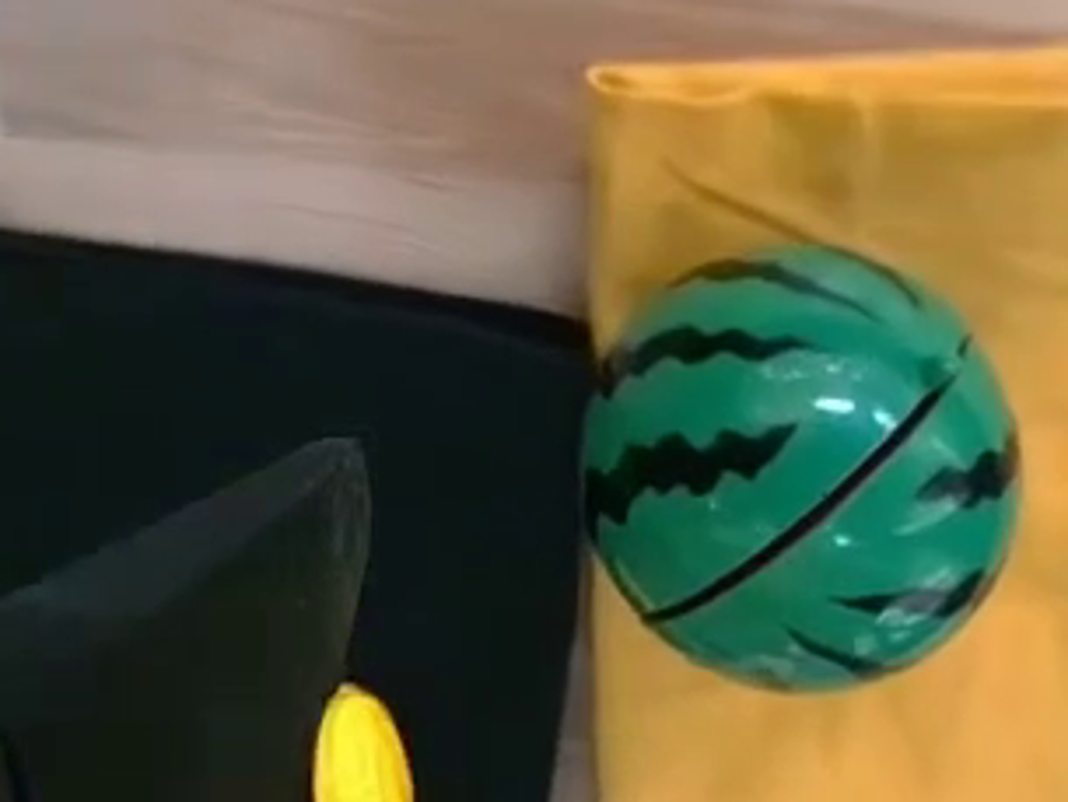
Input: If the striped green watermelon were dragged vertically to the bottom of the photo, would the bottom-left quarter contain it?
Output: No.
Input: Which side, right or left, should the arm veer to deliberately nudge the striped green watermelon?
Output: Right.
